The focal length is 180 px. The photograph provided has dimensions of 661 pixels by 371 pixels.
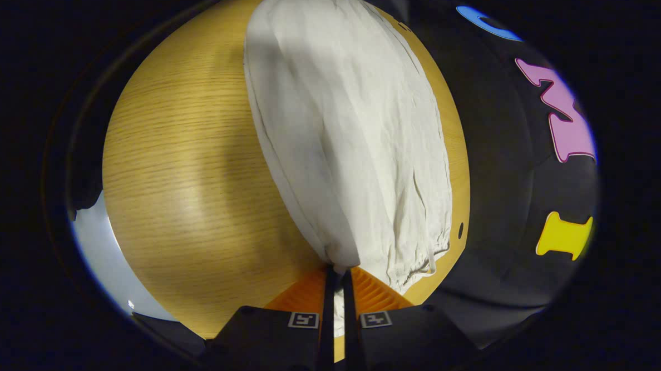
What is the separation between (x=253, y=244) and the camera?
103 millimetres

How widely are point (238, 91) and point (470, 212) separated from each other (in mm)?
731

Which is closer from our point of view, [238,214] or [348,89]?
[238,214]

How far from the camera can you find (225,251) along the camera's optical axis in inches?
3.58

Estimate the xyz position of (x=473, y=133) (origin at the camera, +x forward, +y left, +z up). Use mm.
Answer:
(433, -483, 202)

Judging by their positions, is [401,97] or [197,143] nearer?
[197,143]

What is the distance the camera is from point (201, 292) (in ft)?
0.244

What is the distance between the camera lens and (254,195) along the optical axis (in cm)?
10.5

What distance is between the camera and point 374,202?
0.517 ft

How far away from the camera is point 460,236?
0.434 m

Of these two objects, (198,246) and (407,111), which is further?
(407,111)

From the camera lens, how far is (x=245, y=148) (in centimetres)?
10.1

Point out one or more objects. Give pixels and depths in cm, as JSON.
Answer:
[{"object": "gathered waist", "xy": [414, 261], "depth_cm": 20.4}]

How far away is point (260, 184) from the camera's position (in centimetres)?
10.8

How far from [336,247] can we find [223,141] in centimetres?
11.4

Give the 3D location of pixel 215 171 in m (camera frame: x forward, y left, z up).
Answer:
(0.090, 0.068, 0.010)

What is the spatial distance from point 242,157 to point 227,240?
0.060 meters

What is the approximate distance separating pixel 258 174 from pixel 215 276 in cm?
8.4
